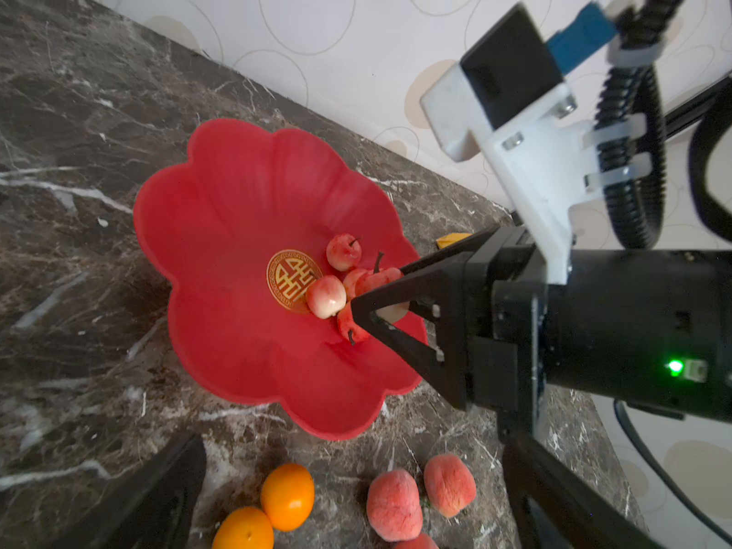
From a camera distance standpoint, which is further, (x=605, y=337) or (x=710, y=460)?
(x=710, y=460)

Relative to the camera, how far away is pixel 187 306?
17.6 cm

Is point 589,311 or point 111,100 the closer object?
point 589,311

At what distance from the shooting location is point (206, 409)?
19.9 cm

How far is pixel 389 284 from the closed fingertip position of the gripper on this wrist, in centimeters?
8.4

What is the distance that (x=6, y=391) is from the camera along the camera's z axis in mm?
146

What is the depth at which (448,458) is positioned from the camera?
27.9 centimetres

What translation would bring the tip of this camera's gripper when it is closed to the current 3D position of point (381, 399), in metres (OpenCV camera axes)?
(0.015, 0.036, 0.132)

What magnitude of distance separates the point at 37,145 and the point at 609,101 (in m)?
0.320

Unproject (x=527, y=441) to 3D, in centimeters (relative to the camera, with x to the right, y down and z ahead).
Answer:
(4.5, 4.4, 8.9)

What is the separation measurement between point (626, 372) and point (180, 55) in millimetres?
423

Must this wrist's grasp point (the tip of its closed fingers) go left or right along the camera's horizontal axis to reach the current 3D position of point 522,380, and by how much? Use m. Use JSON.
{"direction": "right", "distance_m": 0.059}

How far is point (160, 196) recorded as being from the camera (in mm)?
187

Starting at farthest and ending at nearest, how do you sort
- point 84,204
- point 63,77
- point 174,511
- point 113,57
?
point 113,57 > point 63,77 > point 84,204 > point 174,511

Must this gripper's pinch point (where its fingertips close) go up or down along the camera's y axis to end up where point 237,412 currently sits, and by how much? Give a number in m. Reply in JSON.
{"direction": "down", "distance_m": 0.040}

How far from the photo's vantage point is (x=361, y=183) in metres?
0.332

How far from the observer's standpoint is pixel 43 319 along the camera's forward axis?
0.543 ft

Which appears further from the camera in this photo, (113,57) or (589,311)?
(113,57)

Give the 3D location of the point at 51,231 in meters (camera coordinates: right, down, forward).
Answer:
(-0.197, -0.025, 0.183)

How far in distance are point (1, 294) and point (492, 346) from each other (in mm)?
250

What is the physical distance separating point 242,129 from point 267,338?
0.163 metres

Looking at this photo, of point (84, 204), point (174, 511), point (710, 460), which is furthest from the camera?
point (710, 460)

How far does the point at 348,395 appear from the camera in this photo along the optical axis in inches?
9.09

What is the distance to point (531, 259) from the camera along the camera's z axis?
0.125 meters

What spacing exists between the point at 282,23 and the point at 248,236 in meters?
0.245

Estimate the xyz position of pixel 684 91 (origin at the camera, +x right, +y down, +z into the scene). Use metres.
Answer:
(0.556, -0.300, 0.563)

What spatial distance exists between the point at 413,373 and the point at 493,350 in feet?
0.516
